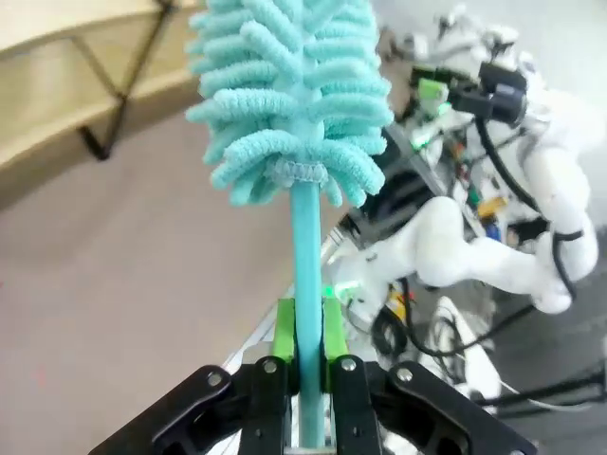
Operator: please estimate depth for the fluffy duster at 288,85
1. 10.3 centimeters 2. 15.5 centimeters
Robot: 1.
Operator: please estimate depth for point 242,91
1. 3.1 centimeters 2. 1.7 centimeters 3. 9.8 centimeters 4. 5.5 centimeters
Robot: 3.
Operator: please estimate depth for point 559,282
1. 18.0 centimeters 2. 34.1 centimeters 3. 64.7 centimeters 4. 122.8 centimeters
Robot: 3.
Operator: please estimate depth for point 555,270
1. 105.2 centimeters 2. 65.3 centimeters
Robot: 2.
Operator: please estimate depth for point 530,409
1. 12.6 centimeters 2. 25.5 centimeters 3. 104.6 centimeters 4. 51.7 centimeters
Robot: 3.
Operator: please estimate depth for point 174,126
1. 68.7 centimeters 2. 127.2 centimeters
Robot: 1.
